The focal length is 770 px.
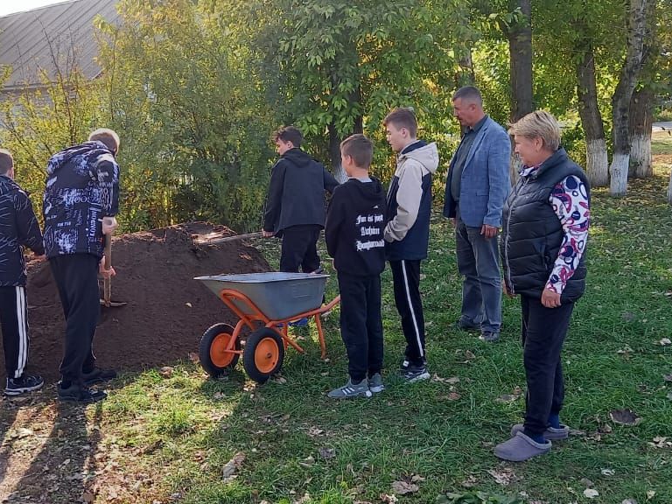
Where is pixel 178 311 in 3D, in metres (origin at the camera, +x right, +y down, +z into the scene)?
(-1.32, 0.50, 6.41)

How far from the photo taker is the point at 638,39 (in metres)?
13.2

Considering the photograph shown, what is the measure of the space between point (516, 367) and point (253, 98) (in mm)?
6344

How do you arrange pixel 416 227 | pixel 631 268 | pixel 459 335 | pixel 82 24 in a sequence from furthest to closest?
1. pixel 82 24
2. pixel 631 268
3. pixel 459 335
4. pixel 416 227

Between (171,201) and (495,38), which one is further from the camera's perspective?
(495,38)

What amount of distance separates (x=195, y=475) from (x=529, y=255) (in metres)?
2.04

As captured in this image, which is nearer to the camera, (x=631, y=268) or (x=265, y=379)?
(x=265, y=379)

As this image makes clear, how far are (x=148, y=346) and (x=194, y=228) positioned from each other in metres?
2.58

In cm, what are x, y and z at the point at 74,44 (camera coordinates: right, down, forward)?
(-332, -264, 976)

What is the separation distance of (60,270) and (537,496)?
3.21 metres

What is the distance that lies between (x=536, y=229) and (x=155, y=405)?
2729 millimetres

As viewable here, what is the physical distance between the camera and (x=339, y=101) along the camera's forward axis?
11008mm

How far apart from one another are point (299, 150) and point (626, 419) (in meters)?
3.33

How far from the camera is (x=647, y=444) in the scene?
13.7 ft

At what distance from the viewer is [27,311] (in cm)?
577

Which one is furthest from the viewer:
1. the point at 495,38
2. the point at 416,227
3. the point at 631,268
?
the point at 495,38

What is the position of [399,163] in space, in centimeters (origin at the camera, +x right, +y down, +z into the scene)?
(41, -57, 497)

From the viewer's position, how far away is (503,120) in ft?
55.4

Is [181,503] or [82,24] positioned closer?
[181,503]

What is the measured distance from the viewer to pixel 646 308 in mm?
6663

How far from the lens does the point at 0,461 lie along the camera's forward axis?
4.22m

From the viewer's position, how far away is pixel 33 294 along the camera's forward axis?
6.16m

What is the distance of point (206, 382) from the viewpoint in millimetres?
5378
